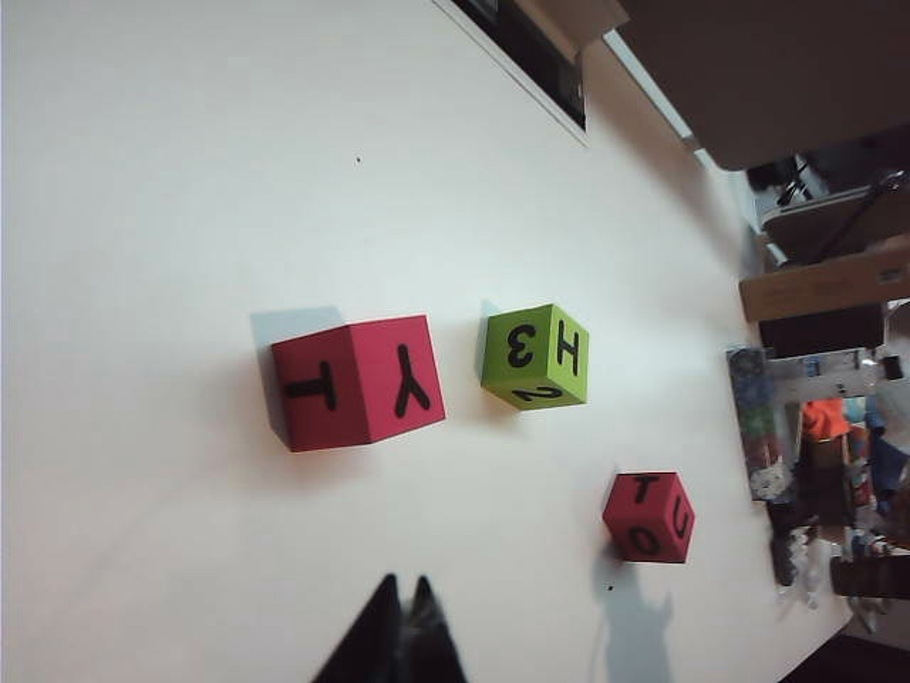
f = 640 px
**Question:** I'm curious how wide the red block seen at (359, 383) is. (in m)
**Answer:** 0.048 m

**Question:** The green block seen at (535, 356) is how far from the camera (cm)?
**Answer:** 39.5 cm

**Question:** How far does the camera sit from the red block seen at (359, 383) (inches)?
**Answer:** 10.2 in

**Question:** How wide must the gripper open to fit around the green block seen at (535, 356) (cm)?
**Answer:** 6.8 cm

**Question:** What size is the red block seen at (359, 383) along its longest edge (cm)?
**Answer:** 6.9 cm

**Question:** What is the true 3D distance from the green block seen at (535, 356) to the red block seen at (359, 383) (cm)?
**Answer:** 16.0 cm

